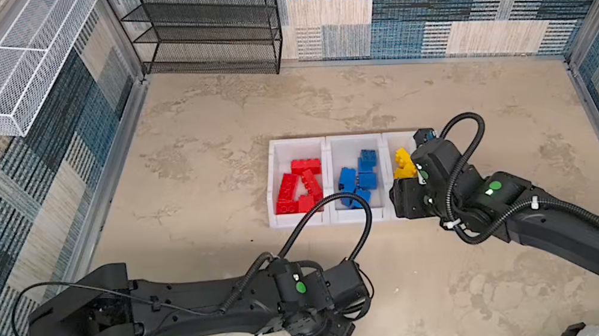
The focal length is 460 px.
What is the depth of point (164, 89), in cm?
118.9
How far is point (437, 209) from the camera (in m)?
0.697
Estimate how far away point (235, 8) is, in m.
1.132
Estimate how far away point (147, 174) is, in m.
1.018
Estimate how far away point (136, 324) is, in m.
0.436
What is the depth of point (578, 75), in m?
1.254
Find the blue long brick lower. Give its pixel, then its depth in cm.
(367, 179), 99.5 cm
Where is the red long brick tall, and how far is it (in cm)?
(286, 203), 94.2 cm
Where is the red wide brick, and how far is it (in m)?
(299, 166), 0.994 m
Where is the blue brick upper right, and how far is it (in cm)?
(347, 184), 95.0 cm
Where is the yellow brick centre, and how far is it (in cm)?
(404, 164), 98.3 cm
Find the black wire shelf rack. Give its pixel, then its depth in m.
(187, 5), 1.118 m
